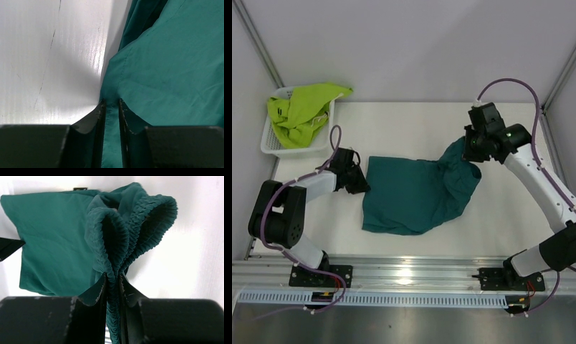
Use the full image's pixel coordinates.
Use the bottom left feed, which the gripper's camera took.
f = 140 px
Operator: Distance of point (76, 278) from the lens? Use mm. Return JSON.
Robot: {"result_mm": 411}
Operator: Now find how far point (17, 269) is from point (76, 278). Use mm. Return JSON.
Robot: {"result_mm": 232}
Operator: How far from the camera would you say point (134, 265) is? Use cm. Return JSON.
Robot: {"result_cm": 38.8}
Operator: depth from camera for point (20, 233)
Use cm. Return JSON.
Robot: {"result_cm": 42.2}
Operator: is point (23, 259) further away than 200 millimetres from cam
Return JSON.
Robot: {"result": true}
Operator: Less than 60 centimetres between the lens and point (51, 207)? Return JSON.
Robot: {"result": true}
